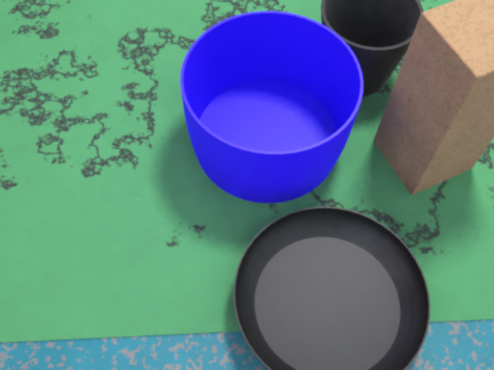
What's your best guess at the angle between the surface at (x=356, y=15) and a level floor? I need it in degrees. 80 degrees
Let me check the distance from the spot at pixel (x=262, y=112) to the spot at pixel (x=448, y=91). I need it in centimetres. 17.9 centimetres
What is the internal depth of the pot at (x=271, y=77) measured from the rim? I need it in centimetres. 7.9 centimetres
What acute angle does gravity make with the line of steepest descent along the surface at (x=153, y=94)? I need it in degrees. 90 degrees
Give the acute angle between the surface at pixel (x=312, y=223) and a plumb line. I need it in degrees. 41 degrees
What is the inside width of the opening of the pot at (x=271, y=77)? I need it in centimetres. 13.3 centimetres
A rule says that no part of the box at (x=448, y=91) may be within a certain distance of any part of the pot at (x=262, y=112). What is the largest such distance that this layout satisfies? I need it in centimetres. 2.5 centimetres
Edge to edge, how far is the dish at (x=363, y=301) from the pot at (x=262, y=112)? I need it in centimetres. 1.8 centimetres
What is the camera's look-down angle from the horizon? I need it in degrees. 61 degrees
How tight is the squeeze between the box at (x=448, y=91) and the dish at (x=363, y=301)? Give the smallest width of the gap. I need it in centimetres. 5.2 centimetres
